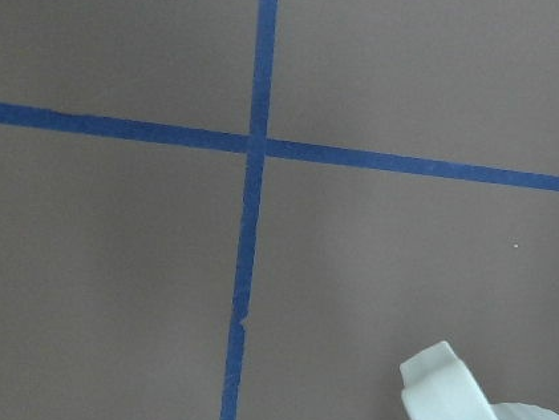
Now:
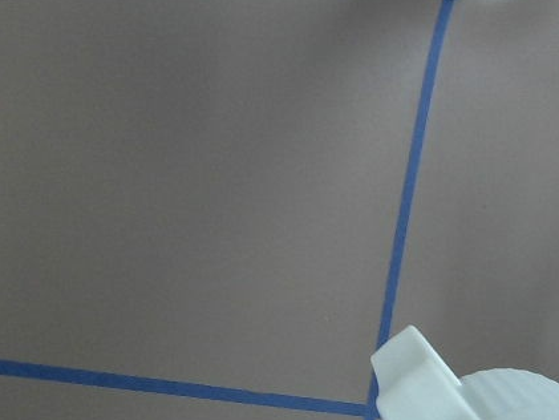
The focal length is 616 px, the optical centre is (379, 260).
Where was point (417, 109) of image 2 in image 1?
out of view
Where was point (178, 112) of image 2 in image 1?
out of view
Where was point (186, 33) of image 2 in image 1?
out of view
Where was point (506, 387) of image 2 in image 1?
moved
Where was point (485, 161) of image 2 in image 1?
out of view
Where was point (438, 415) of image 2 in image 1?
moved
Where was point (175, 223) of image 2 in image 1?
out of view
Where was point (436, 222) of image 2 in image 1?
out of view
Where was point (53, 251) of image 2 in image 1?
out of view
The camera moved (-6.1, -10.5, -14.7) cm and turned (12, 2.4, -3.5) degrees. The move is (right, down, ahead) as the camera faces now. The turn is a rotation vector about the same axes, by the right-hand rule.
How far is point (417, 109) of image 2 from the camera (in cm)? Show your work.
In image 1: out of view, so can't triangulate
Depth ≈ 49.9 cm
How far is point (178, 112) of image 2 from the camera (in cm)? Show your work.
In image 1: out of view, so can't triangulate
Depth ≈ 43.2 cm
